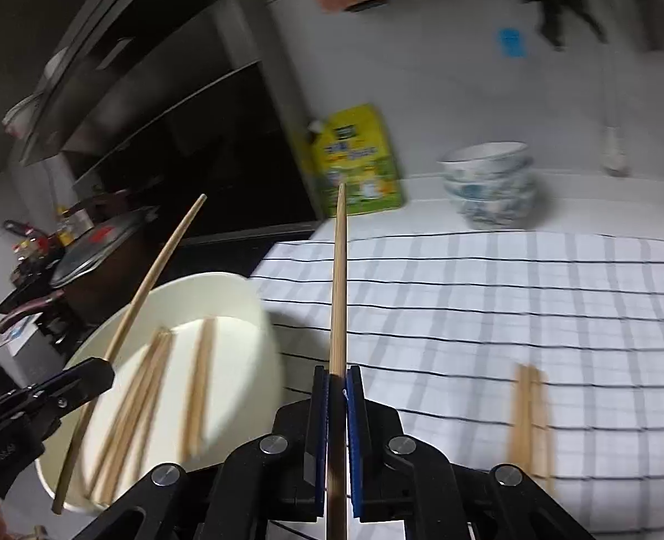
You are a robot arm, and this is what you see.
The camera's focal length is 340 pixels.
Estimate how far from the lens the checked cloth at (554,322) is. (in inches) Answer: 10 in.
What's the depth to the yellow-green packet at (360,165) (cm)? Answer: 53 cm.
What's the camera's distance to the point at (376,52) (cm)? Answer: 43 cm.
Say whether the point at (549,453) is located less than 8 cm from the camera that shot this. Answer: No.
